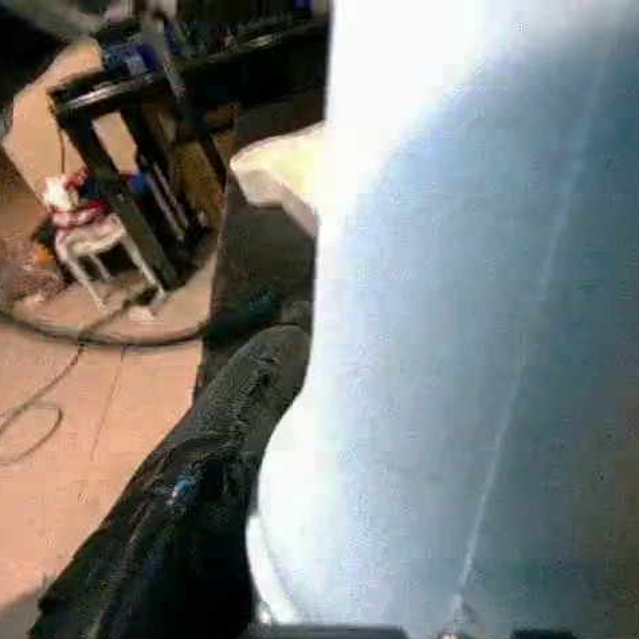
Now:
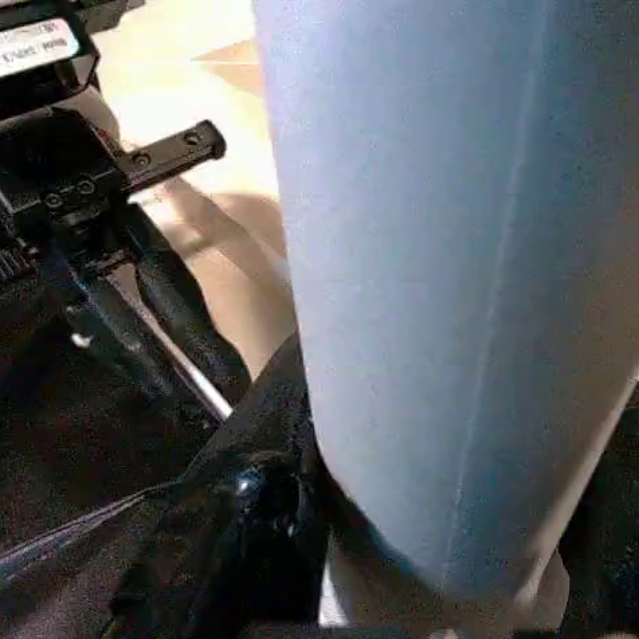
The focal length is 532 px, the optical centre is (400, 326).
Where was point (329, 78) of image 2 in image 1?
moved
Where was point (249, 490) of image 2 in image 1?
on the gripper
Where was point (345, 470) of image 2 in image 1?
moved
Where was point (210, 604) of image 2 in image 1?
on the gripper
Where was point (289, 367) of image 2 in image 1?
on the gripper
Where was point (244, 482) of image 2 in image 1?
on the gripper
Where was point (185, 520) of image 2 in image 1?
on the gripper
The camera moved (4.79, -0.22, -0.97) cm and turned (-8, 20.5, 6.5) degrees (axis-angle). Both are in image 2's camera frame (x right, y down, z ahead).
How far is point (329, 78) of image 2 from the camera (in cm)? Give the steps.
In image 1: it moved, so can't triangulate
Depth ≈ 4.1 cm
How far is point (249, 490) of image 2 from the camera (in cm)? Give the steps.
In image 1: it moves with the camera, so can't triangulate
Depth ≈ 6.4 cm
